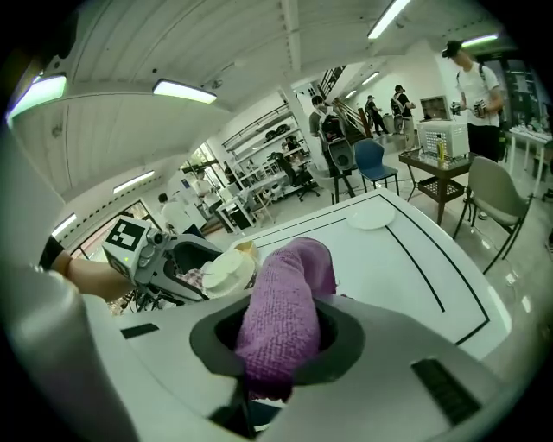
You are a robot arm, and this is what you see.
What distance separates point column 264, row 217 from the camera? No need to be exact.
Answer: About 3.4 meters
Using depth, how far is point column 338, row 192 from point column 382, row 203? No need to be exact.
Answer: About 1.1 meters
In this image, is point column 338, row 192 over 3 meters away from the camera? True or false?
Answer: False
Need depth of point column 295, row 182 from the camera. No need to be exact.
Answer: About 2.9 meters
